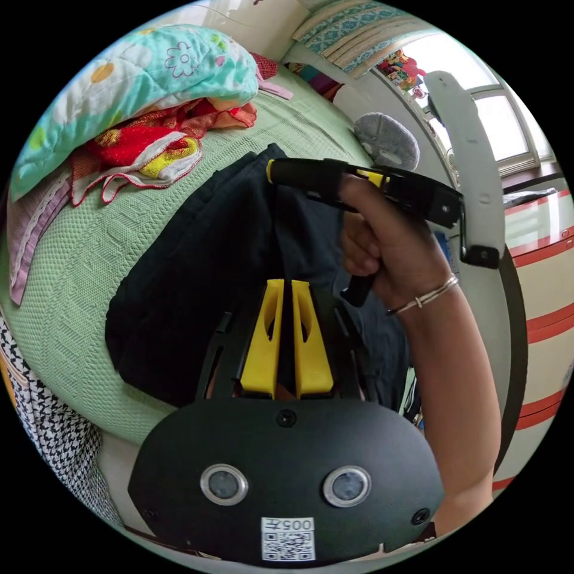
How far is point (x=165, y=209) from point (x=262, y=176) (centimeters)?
It's about 15.6 cm.
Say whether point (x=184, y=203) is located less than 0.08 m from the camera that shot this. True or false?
false
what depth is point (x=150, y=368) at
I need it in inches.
Estimated at 5.2 in.
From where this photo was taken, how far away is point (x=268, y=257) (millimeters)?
209 mm, roughly.
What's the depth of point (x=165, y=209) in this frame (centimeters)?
The camera is 19.1 cm from point (x=165, y=209).
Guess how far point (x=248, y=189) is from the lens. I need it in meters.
Roughly 0.199 m.
